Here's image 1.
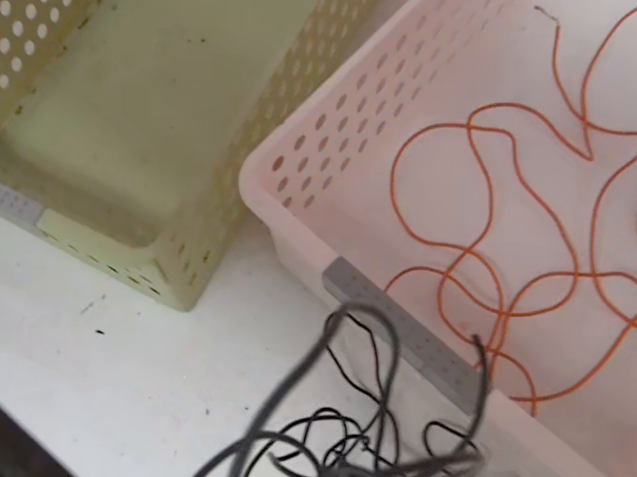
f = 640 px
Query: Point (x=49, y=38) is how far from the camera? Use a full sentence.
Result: In this image, the depth of point (x=49, y=38) is roughly 445 mm.
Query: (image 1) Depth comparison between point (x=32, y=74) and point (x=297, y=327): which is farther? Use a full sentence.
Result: Checking point (x=32, y=74) against point (x=297, y=327), the farther from the camera turns out to be point (x=32, y=74).
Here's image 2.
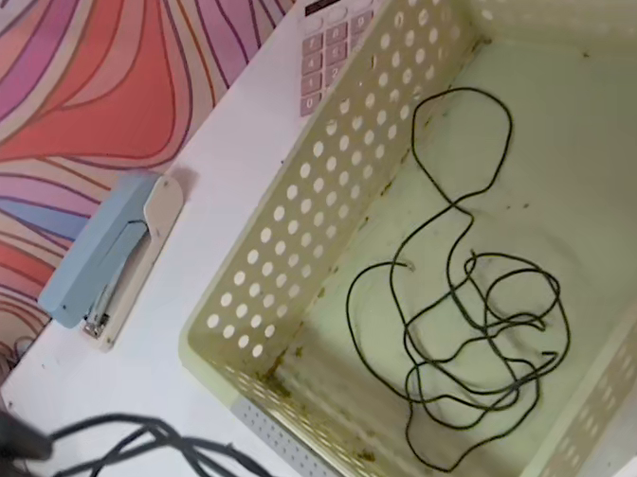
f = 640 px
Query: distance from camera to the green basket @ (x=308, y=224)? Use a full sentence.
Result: Along the camera's viewing axis, the green basket @ (x=308, y=224) is 416 mm out.
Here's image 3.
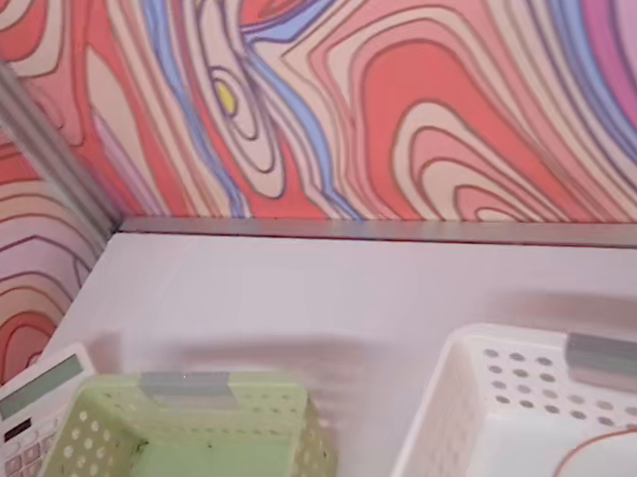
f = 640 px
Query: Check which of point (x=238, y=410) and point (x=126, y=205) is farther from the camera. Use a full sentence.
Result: Of the two, point (x=238, y=410) and point (x=126, y=205), the farther is point (x=126, y=205).
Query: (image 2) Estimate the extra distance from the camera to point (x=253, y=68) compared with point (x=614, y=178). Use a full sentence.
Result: The additional distance from the camera to point (x=253, y=68), beyond point (x=614, y=178), is 219 mm.
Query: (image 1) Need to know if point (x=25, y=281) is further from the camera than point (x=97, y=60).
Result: Nope
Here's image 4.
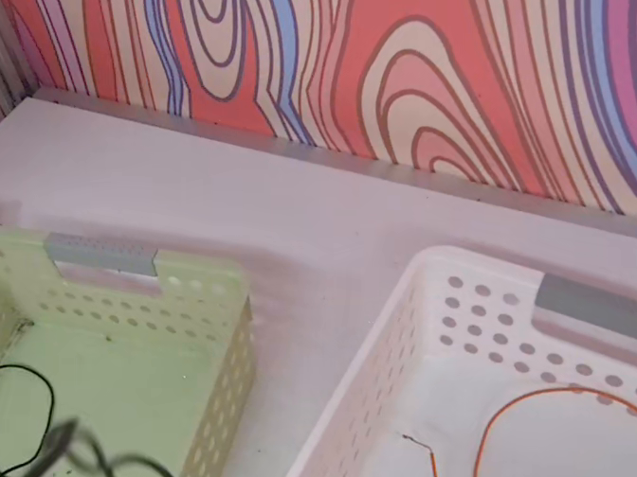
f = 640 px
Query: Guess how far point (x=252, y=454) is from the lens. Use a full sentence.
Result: From the lens, point (x=252, y=454) is about 376 mm away.
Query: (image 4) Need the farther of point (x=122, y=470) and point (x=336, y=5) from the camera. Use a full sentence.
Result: Of point (x=122, y=470) and point (x=336, y=5), the one with the larger depth is point (x=336, y=5).
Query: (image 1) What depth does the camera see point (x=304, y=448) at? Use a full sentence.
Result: As far as I can tell, point (x=304, y=448) is 315 mm from the camera.
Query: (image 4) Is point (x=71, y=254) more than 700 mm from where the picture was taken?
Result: Nope
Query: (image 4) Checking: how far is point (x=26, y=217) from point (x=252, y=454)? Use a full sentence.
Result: The 3D distance between point (x=26, y=217) and point (x=252, y=454) comes to 308 mm.
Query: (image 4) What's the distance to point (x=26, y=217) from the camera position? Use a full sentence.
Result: From where the picture was taken, point (x=26, y=217) is about 540 mm away.
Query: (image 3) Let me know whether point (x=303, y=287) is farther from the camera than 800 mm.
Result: Nope
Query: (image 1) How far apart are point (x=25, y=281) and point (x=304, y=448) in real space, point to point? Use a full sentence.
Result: Measured point to point, point (x=25, y=281) and point (x=304, y=448) are 197 mm apart.
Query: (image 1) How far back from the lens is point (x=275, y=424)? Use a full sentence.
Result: Point (x=275, y=424) appears at a camera distance of 323 mm.
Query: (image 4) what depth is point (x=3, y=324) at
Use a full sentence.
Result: From where the picture was taken, point (x=3, y=324) is about 439 mm away.
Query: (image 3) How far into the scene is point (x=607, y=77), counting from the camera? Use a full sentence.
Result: The distance between the lens and point (x=607, y=77) is 462 mm.
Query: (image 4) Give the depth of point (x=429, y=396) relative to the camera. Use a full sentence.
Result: The estimated depth of point (x=429, y=396) from the camera is 390 mm.
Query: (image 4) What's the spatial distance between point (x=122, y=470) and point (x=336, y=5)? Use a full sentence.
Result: The distance from point (x=122, y=470) to point (x=336, y=5) is 354 mm.
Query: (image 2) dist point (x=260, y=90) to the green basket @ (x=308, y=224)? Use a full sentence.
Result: A string stretched from point (x=260, y=90) to the green basket @ (x=308, y=224) would measure 203 mm.
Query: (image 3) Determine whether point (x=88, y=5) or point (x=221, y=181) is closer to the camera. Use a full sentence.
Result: Of point (x=88, y=5) and point (x=221, y=181), the one in front from the camera's view is point (x=88, y=5).
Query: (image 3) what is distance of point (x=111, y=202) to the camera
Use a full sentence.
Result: The depth at point (x=111, y=202) is 793 mm.
